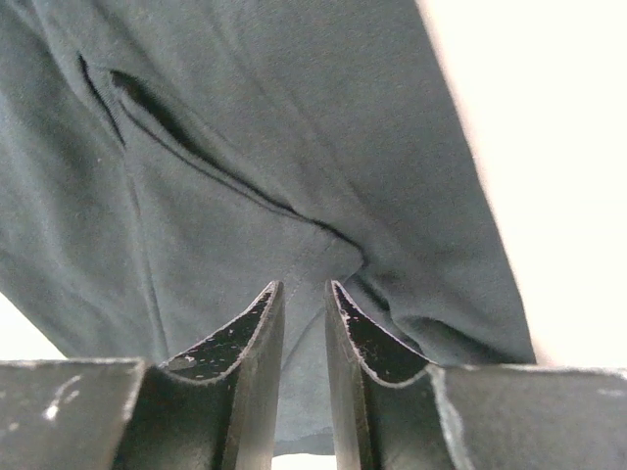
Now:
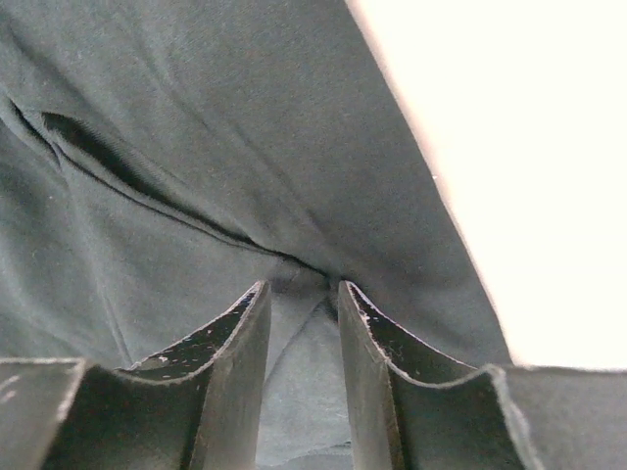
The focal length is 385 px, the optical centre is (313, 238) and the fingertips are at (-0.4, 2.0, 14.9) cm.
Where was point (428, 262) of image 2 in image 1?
[459, 238]
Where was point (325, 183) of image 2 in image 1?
[370, 154]
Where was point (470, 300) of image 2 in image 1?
[497, 277]
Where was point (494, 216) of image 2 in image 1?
[526, 196]
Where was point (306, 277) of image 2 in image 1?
[340, 248]
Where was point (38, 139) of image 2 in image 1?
[97, 99]
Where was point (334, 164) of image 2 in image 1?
[381, 136]
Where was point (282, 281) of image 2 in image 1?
[317, 251]
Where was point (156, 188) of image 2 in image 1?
[207, 151]
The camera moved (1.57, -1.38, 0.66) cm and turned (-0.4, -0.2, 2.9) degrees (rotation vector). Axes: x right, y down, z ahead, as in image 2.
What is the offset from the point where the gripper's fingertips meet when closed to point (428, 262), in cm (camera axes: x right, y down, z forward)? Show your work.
Same point in image 1: (459, 238)
Lens distortion: small
Without the rotation = (459, 238) rotated by (0.4, 0.2, -2.9) degrees = (460, 228)
Disparity in y = 228 - 262 = -34 px
Pixels from centre = 228 - 238 = -10 px
Depth = (focal length × move down - pixels from centre × move ahead) / disparity = (385 × (-1.38) - (-10) × 0.66) / (-34) = (-531.3 - (-6.6)) / (-34) = -524.7 / (-34) = 15.4 cm
Right of the camera = (x - centre x) × depth / focal length = (428 - 313) × 15.4 / 385 = 4.6 cm
Down from the camera = (y - centre y) × depth / focal length = (262 - 238) × 15.4 / 385 = 1.0 cm
From the fingertips = (right, down, depth) - fingertips = (4.6, 1.0, 15.4) - (-0.4, 2.0, 14.9) = (5.0, -1.0, 0.5) cm
Between the fingers? maybe
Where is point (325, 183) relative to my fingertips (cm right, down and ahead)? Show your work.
Same point in image 1: (370, 154)
Lens distortion: small
Without the rotation = (370, 154) rotated by (0.4, 0.2, -2.9) degrees = (367, 148)
Disparity in x = 367 - 325 = 42 px
Pixels from centre = 367 - 313 = 54 px
Depth = (focal length × move right - pixels from centre × move ahead) / disparity = (385 × 1.57 - 54 × 0.66) / 42 = (604.45 - 35.64) / 42 = 568.81 / 42 = 13.5 cm
Right of the camera = (x - centre x) × depth / focal length = (325 - 313) × 13.5 / 385 = 0.4 cm
Down from the camera = (y - centre y) × depth / focal length = (183 - 238) × 13.5 / 385 = -1.9 cm
From the fingertips = (right, down, depth) - fingertips = (0.4, -1.9, 13.5) - (-0.4, 2.0, 14.9) = (0.8, -3.9, -1.4) cm
Between the fingers? no
